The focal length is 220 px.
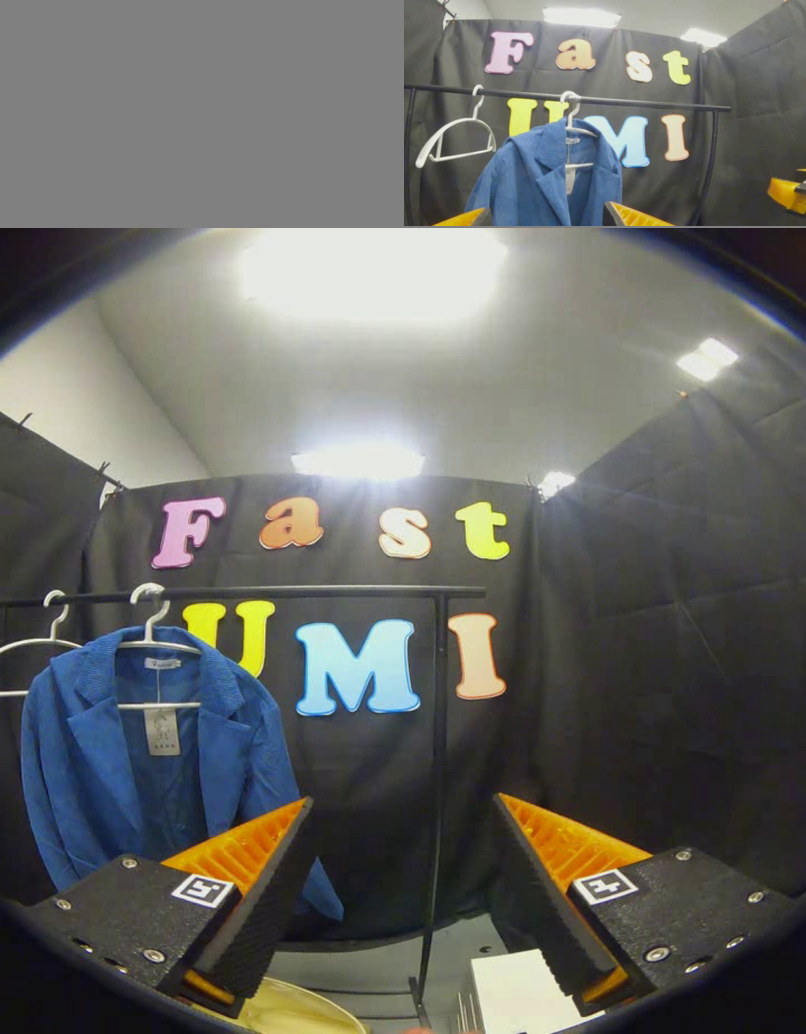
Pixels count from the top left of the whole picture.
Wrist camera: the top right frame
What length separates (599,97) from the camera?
134.1cm

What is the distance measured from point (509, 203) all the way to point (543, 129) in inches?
7.93

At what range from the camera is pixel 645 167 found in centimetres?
125.3

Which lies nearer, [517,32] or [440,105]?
[440,105]

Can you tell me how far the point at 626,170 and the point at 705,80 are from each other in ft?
2.48

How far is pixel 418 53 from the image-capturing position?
3.024 ft

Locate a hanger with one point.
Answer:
(572, 129)

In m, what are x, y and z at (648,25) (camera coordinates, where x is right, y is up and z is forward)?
(0.789, 1.563, 3.239)

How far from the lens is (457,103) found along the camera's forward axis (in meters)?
1.09

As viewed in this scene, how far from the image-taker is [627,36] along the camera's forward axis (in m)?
1.51

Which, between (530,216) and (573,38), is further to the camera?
(573,38)

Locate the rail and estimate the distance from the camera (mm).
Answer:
(636,103), 600 mm

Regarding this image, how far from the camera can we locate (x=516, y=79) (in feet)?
4.09

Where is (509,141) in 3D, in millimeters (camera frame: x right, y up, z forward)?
(-200, -73, 426)

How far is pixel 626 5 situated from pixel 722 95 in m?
2.39

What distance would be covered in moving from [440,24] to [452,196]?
1395mm

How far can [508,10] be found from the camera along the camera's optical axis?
290.1 cm

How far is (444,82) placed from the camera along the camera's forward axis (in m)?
1.07

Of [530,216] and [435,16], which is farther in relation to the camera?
[435,16]
